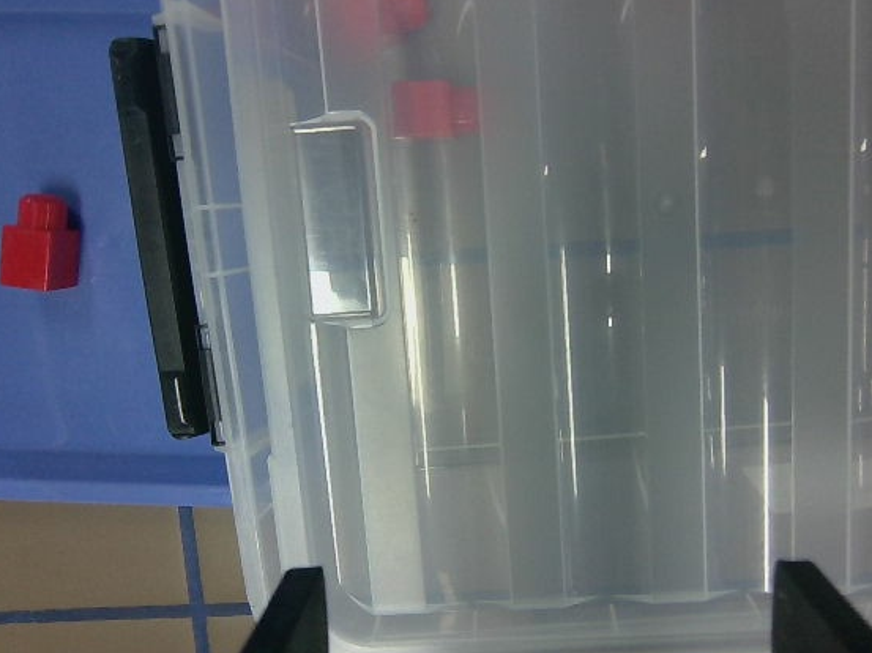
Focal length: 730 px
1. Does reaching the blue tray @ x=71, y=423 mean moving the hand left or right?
The blue tray @ x=71, y=423? left.
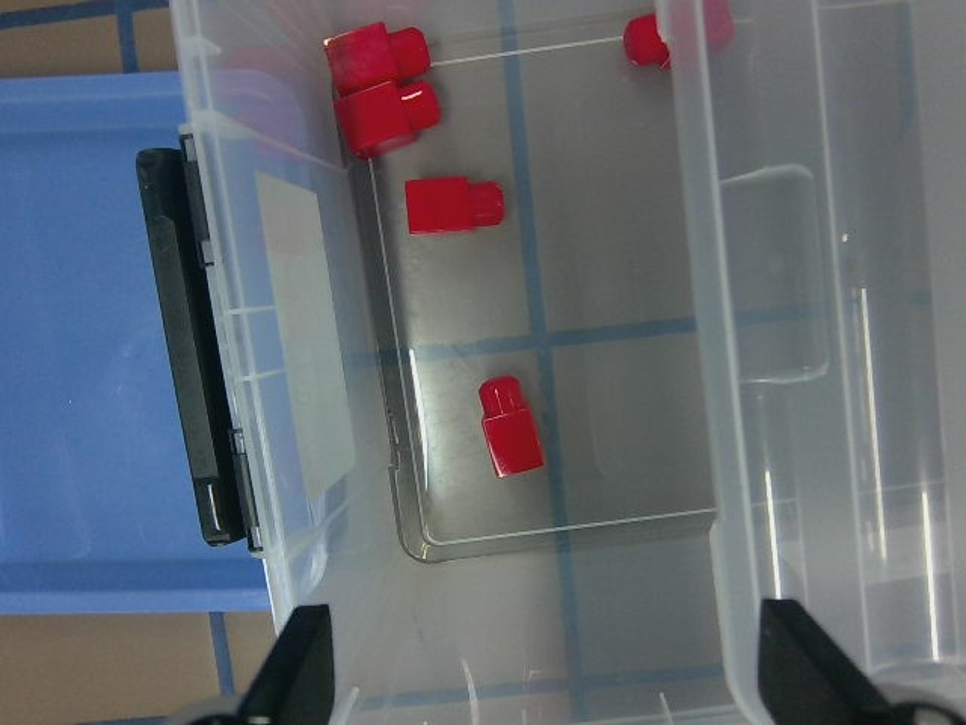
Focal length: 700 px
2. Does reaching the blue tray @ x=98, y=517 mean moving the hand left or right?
The blue tray @ x=98, y=517? left.
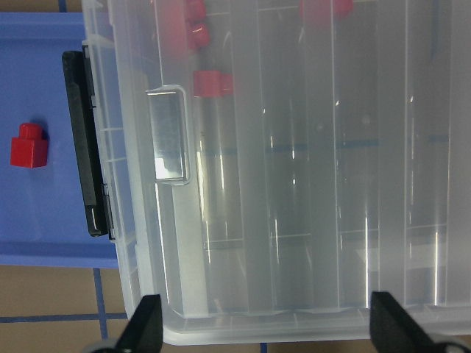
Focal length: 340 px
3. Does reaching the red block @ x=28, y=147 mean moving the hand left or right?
The red block @ x=28, y=147? left.
